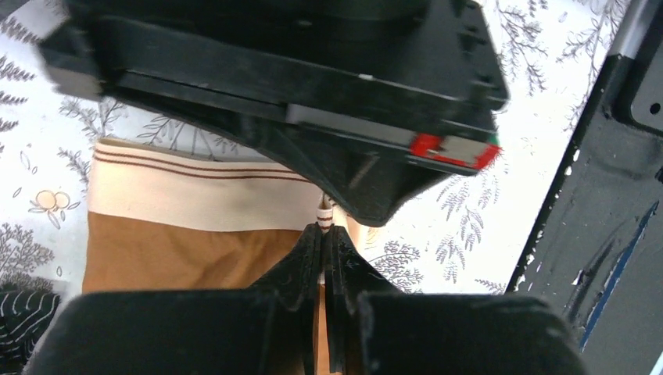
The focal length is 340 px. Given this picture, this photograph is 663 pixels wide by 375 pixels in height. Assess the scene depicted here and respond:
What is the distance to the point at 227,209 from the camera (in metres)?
0.185

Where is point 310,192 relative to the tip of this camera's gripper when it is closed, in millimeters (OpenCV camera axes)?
(-10, -18, 37)

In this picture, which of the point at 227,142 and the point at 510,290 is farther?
the point at 510,290

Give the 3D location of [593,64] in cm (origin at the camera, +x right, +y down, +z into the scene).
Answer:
(14.4, -7.0, 18.4)

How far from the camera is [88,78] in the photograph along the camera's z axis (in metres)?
0.061

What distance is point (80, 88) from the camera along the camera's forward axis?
6.3 cm

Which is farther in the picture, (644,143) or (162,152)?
(644,143)

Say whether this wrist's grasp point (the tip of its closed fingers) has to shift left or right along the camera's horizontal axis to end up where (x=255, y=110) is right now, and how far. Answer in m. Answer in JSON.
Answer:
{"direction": "left", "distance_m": 0.017}

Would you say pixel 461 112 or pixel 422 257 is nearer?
pixel 461 112

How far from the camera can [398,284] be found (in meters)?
0.204

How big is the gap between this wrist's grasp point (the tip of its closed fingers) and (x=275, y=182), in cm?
5.1

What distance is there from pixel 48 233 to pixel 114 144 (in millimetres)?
63

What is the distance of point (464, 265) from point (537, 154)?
7.8 centimetres

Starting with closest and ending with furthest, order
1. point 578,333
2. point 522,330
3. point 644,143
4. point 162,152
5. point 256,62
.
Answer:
point 522,330, point 256,62, point 162,152, point 644,143, point 578,333

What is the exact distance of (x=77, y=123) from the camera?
16.9cm

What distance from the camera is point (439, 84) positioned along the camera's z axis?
0.065 m

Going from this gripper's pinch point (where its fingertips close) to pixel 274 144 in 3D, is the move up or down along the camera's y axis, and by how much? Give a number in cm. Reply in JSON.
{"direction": "up", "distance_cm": 3.4}

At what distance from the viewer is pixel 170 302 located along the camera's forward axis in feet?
0.107

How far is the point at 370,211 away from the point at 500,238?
102 mm

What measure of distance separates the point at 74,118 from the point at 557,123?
0.854ft

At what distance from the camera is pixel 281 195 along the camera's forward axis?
0.186m

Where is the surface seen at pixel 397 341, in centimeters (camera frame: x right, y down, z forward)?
(0.6, 1.4, 3.0)

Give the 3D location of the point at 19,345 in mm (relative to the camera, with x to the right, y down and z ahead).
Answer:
(-172, 85, 183)

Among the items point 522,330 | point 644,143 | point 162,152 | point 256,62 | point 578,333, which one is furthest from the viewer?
point 578,333

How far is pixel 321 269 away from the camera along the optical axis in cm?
9.4

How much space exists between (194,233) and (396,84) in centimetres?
15.9

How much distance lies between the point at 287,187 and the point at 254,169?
2.0cm
